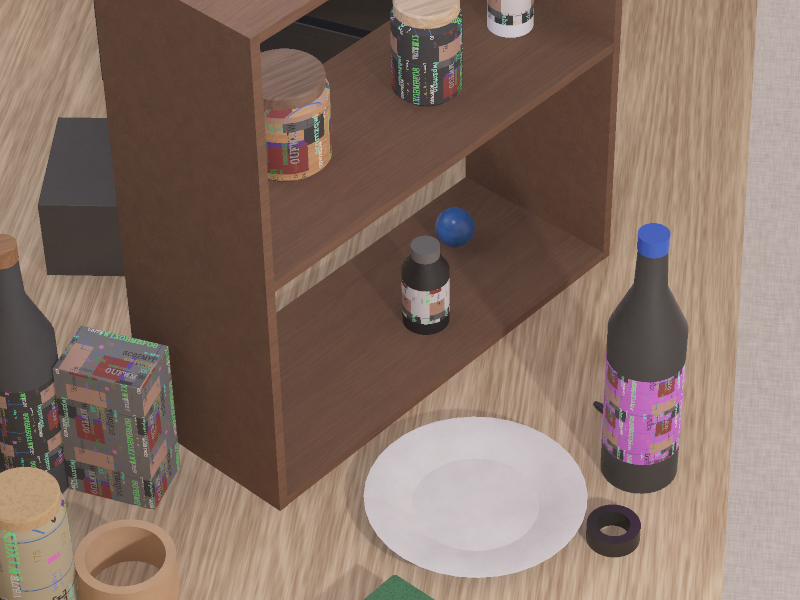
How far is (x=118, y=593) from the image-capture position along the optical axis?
239.3 cm

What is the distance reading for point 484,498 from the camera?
8.328 ft

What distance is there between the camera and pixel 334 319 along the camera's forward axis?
107.35 inches

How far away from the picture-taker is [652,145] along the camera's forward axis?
2957 millimetres

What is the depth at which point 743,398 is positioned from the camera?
3.679 m

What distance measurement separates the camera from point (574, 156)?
275.2 centimetres

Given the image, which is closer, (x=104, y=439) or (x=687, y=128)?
(x=104, y=439)

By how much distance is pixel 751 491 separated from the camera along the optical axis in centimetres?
354.2

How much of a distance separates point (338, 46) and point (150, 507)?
0.609 metres

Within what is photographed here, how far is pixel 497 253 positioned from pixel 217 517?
472 mm

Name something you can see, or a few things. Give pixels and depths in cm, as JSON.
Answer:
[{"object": "bottle", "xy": [644, 374], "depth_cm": 244.0}]

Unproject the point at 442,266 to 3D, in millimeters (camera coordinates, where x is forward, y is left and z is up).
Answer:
(2666, -44, 34)

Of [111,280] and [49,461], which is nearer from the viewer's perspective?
[49,461]

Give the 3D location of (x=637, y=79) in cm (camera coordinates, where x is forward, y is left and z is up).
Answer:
(305.1, -27.9, 25.9)

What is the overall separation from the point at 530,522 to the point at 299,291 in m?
0.417

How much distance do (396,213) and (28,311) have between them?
578 millimetres

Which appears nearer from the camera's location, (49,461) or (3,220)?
(49,461)

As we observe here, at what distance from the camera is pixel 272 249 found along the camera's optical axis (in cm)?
238.6
